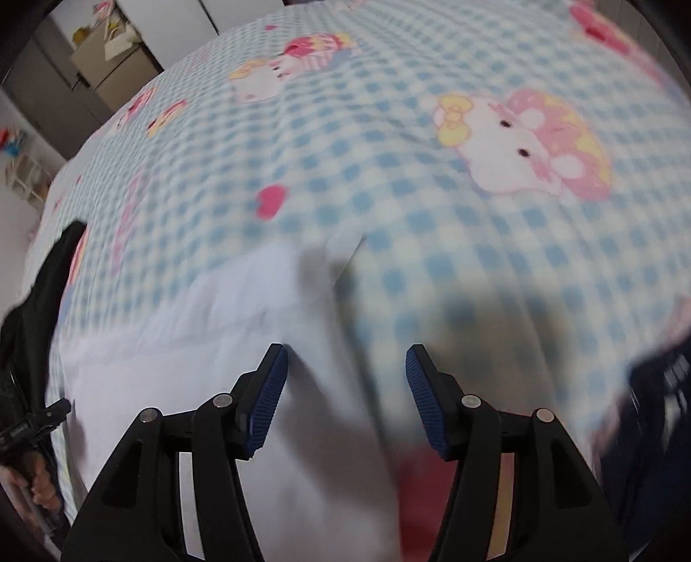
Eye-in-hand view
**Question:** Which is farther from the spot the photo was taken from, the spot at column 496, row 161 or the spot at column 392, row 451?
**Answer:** The spot at column 496, row 161.

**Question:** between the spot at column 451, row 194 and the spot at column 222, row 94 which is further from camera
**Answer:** The spot at column 222, row 94.

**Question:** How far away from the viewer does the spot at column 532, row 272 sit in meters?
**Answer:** 0.126 m.

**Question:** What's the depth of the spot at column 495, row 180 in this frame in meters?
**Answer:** 0.150 m.

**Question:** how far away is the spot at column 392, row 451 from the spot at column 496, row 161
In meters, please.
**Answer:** 0.193 m.

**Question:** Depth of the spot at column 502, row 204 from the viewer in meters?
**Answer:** 0.144 m.

